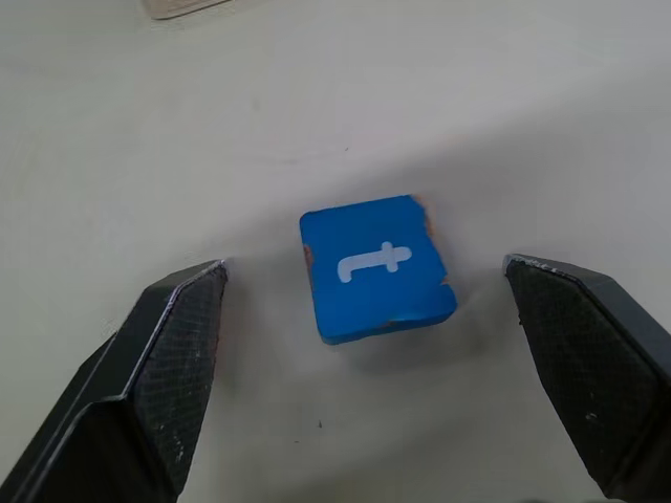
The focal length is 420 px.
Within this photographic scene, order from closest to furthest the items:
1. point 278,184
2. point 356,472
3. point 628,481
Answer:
point 628,481, point 356,472, point 278,184

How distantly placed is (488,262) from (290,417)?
6.1 cm

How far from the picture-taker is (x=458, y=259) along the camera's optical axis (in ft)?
0.35

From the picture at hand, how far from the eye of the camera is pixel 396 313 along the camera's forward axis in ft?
0.29

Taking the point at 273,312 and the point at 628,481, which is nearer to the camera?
the point at 628,481

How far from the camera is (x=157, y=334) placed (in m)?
0.07

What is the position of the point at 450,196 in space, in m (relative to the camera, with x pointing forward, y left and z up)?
(0.113, -0.033, 0.015)

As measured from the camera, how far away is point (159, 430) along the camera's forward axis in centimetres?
6.2

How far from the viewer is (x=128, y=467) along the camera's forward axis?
0.192 ft

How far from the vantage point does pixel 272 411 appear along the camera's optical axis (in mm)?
91

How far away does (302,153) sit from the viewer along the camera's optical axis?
11.9cm

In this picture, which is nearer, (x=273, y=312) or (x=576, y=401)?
(x=576, y=401)

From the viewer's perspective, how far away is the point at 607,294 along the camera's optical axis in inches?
2.75

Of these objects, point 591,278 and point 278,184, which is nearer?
point 591,278

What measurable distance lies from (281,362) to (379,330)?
25 mm

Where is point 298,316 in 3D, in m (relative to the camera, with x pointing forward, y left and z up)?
(0.101, 0.008, -0.016)

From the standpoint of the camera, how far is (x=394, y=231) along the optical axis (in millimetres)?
98

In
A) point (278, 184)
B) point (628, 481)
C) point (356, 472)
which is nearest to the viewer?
point (628, 481)

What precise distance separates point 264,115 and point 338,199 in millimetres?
36

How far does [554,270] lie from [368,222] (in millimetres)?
41

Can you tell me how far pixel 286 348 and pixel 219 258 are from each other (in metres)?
0.03

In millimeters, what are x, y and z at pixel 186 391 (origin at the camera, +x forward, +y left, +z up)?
(72, 25, -24)
